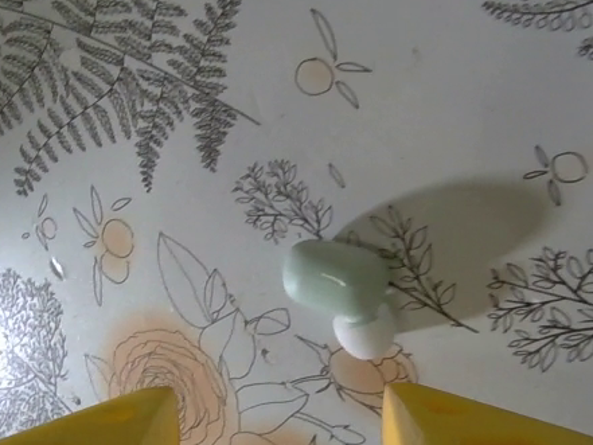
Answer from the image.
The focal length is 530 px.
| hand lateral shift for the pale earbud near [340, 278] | 0.013 m right |
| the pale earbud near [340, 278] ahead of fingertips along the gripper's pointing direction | 0.023 m |
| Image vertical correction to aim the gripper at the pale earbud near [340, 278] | up |
